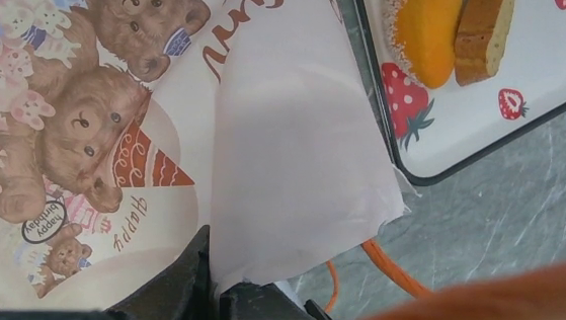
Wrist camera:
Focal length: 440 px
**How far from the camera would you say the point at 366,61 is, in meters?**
It's about 0.393 meters away.

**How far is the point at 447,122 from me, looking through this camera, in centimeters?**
Roughly 44.4 centimeters.

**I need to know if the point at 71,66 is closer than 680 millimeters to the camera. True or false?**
true

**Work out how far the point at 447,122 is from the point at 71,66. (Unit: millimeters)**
roughly 342 millimeters

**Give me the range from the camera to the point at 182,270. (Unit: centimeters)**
Depth: 9.9 centimeters.

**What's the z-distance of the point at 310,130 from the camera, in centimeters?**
That's 15.3 centimeters.

